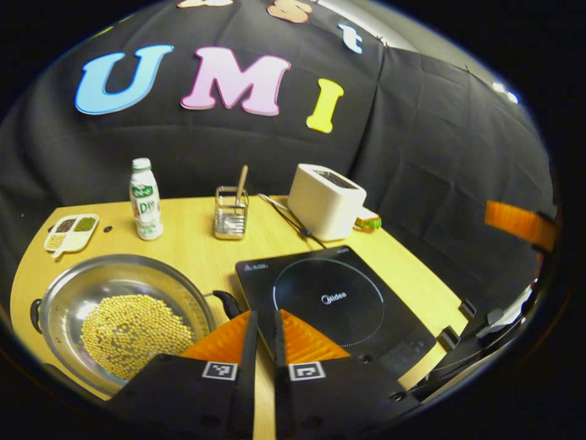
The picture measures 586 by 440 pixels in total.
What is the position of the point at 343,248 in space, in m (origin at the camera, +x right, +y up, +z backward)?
(0.111, -0.069, -0.413)

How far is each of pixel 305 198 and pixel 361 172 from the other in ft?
2.11

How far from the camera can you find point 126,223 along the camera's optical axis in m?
0.38

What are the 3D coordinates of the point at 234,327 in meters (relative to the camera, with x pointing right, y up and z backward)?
(-0.035, -0.079, -0.103)

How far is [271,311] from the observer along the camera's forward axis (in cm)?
24.2

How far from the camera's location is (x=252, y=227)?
1.704 feet

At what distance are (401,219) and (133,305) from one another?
119.8 centimetres

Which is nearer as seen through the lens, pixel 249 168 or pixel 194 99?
pixel 194 99

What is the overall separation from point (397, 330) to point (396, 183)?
0.97 meters

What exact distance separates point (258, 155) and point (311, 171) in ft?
0.83

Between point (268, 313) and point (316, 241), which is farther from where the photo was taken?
point (316, 241)

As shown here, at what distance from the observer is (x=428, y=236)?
2.915ft

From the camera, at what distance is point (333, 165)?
92.8cm

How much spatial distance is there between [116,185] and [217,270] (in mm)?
500

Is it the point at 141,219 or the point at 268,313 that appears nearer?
the point at 268,313

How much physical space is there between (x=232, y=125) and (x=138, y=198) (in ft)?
1.42

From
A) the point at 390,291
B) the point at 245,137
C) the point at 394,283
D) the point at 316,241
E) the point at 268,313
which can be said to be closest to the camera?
the point at 268,313

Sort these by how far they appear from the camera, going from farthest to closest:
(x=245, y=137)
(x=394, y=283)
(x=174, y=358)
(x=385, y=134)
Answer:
(x=385, y=134) > (x=245, y=137) > (x=394, y=283) > (x=174, y=358)

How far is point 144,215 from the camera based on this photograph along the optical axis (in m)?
0.33

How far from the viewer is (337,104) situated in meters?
0.75

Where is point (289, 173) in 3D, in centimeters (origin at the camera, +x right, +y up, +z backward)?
(-1.3, 22.1, -80.7)

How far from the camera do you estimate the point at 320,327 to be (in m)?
0.23

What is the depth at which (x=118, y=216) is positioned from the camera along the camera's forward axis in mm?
393
